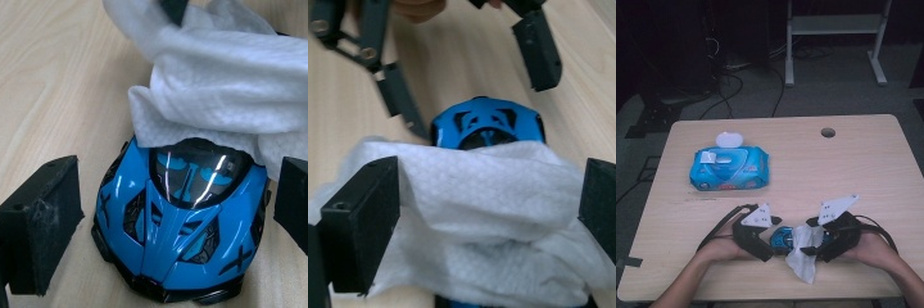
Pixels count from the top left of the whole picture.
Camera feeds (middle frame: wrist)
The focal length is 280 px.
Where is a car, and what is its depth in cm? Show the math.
Position in the image: (487, 121)
Edge pixels: (432, 126), (541, 117)
Apparent size = sqrt((541 - 432)**2 + (126 - 117)**2) = 109 px
Real size ~ 6.4 cm
Distance = focal length * real size / apparent size = 280 * 6.4 / 109 = 16.4 cm
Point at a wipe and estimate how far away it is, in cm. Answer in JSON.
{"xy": [487, 212], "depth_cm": 9.6}
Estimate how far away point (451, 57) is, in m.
0.227
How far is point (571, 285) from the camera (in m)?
0.104
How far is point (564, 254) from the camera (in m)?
0.105
